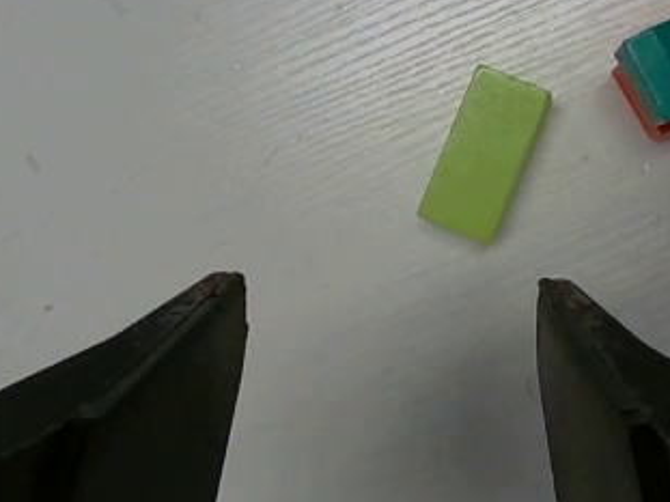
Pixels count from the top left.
How far does the camera sit from the spot at <406, 192>? Roughly is fine. Reply in plain English.

From the lens, the spot at <406, 192> is about 0.28 meters away.

How distant is the lime green block at <485, 154> from the spot at <123, 113>? Roughly is fine. Reply in plain English.

distance from the spot at <123, 113> to the lime green block at <485, 154> is roughly 0.13 meters

For the log: distance between the spot at <350, 298> and the spot at <492, 397>? Roughly is fine. Reply in plain English.

The vector from the spot at <350, 298> to the spot at <492, 397> has a length of 0.06 meters.

Tell me the distance from the camera to the spot at <526, 307>. Roughly is fine. Reply in plain English.

In camera coordinates, the spot at <526, 307> has a depth of 0.28 meters.

Estimate the camera's range to the spot at <350, 298>. Roughly is fine. Reply in plain English.

Seen from the camera, the spot at <350, 298> lies at a depth of 0.29 meters.

how far the spot at <46, 313> from the spot at <406, 192>
Roughly is fine. Reply in plain English.

From the spot at <46, 313> to the spot at <406, 192> it is 0.14 meters.

Distance from camera to the lime green block at <485, 154>: does it exceed 0.12 meters?

Yes

I need to know: is the spot at <46, 313> nearer the camera than the spot at <537, 197> is?

No

